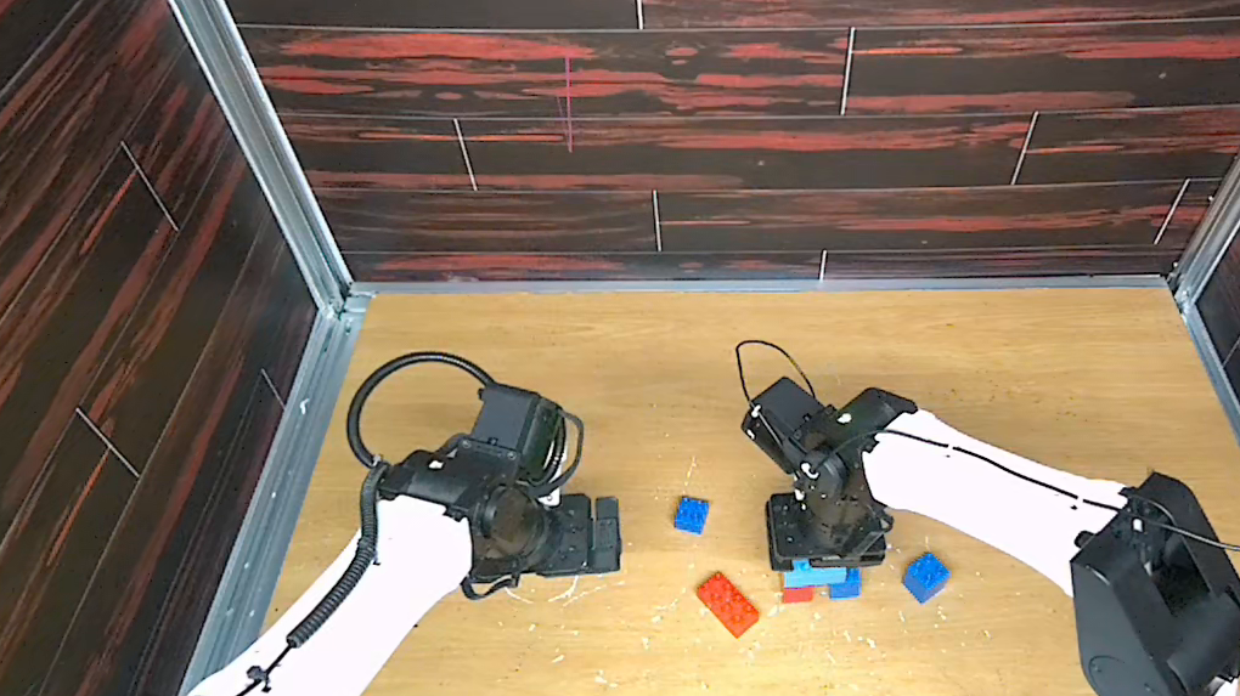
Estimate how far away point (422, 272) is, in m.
1.245
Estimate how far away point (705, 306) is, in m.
1.205
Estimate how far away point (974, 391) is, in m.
1.102
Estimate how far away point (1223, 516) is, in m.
1.000
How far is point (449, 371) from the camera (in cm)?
78.6
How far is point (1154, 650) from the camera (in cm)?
49.8
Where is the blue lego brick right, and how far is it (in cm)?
(924, 578), 91.7 cm
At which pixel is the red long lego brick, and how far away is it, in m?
(723, 599), 0.922 m
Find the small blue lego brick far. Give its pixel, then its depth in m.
(689, 515), 0.980 m
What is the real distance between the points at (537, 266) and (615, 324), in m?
0.149
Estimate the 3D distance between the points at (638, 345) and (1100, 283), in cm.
65.4
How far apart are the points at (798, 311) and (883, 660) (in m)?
0.480
